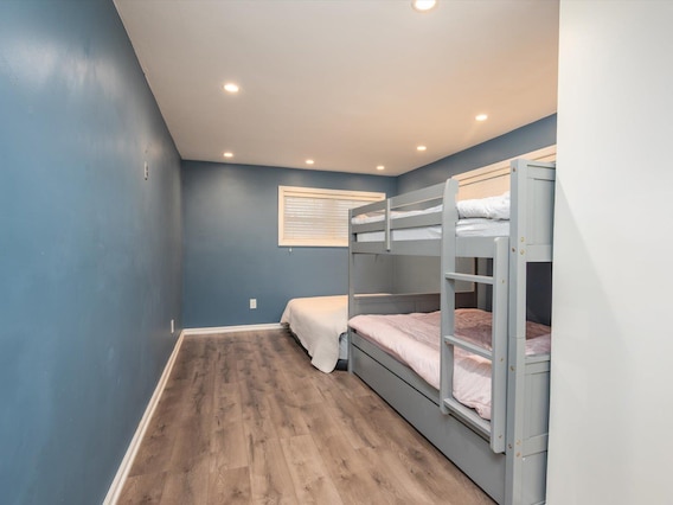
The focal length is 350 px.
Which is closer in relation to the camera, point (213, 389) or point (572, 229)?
point (572, 229)

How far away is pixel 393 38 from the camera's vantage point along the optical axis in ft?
6.09

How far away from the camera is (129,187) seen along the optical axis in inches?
76.3

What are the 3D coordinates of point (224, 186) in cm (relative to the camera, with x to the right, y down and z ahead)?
(-148, -88, 472)

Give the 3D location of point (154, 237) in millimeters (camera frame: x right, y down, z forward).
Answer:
(-1339, -109, 2643)

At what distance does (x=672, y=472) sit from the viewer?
103 cm

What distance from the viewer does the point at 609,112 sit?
3.94 feet

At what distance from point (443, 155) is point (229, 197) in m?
2.82

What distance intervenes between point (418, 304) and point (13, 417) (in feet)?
9.94

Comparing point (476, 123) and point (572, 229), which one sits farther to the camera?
point (476, 123)

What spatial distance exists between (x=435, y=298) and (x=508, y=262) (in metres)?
2.10

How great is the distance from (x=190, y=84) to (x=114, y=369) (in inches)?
73.7

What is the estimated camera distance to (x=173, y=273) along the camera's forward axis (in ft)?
12.0

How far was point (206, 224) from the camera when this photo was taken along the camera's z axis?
465 centimetres

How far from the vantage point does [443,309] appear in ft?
6.09

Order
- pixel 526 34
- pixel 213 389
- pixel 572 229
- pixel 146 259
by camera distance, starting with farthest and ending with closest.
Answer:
1. pixel 213 389
2. pixel 146 259
3. pixel 526 34
4. pixel 572 229

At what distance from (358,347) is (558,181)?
7.11 feet

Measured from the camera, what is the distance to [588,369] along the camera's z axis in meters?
1.28

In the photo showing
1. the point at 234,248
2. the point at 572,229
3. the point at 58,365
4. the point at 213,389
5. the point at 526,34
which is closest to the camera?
the point at 58,365

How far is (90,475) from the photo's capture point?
1.35 metres

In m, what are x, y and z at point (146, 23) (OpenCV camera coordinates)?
(-0.96, -1.16, 1.81)

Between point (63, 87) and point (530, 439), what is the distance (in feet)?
7.07

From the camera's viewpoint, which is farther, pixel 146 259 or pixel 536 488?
pixel 146 259
